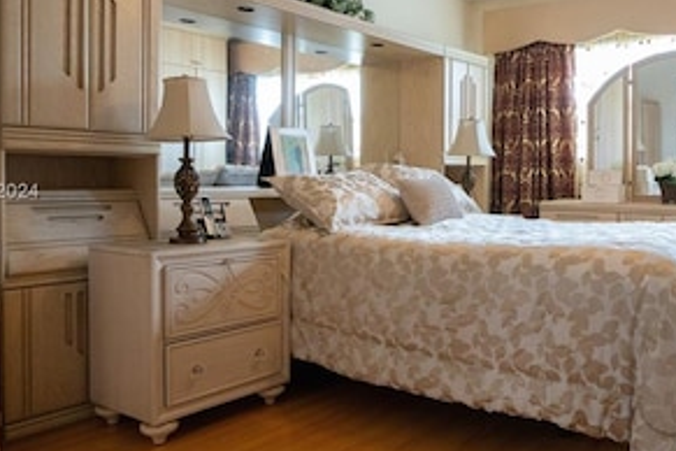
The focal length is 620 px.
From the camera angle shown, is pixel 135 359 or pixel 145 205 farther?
pixel 145 205

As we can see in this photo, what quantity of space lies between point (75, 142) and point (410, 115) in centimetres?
254

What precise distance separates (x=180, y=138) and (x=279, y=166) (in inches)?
39.5

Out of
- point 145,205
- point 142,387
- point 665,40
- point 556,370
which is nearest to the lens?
point 556,370

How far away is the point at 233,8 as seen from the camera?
3.39 meters

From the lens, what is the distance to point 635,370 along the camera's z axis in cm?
177

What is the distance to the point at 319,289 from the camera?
9.12 feet

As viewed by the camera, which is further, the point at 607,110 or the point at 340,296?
the point at 607,110

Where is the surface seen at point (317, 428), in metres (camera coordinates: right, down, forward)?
(-0.05, 0.79, 2.57)

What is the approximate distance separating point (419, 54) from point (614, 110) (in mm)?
1610

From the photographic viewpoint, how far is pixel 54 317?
2761 millimetres

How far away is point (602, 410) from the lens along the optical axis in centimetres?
185

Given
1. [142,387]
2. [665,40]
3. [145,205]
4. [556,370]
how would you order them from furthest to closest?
[665,40] > [145,205] > [142,387] > [556,370]

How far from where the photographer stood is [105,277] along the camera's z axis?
2.72m

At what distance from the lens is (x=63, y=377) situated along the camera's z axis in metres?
2.80

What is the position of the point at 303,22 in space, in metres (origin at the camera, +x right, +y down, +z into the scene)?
(-0.16, -1.17, 3.64)

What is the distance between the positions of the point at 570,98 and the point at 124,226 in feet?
11.1

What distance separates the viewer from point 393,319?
8.07ft

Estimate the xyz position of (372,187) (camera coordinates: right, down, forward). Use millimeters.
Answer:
(206, -200, 3213)

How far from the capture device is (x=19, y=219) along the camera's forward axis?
2.76 metres

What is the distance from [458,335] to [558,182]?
2953 mm

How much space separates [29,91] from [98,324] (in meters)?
0.92

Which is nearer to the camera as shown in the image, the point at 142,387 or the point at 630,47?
the point at 142,387
